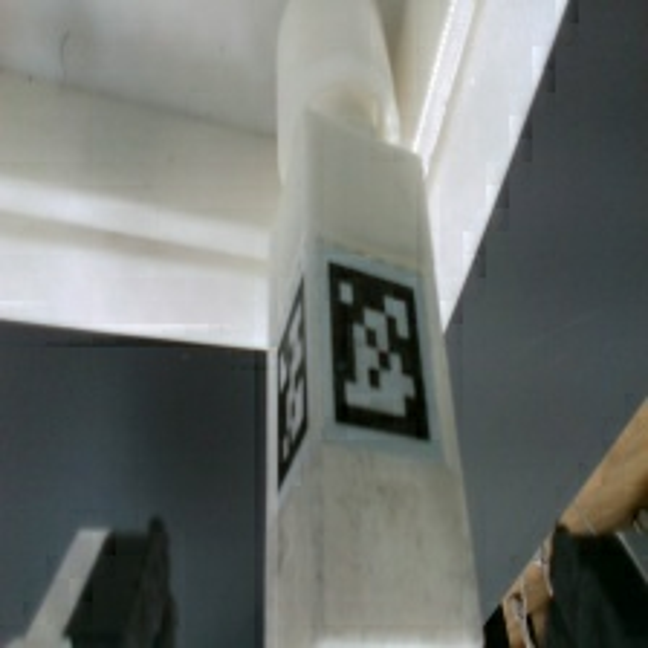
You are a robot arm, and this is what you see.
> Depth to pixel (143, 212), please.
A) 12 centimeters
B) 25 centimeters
A
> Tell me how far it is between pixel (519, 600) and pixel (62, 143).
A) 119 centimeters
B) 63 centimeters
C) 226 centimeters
C
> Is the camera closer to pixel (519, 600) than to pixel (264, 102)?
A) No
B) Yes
A
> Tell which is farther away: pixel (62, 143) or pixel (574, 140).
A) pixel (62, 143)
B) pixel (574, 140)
B
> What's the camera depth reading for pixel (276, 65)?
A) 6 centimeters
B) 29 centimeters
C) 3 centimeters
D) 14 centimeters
D
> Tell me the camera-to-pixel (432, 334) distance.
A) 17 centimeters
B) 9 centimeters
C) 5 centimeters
B
